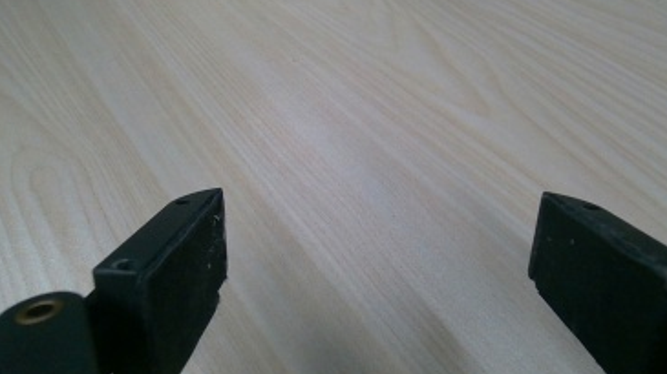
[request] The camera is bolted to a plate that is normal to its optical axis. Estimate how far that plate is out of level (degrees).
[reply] 30°.
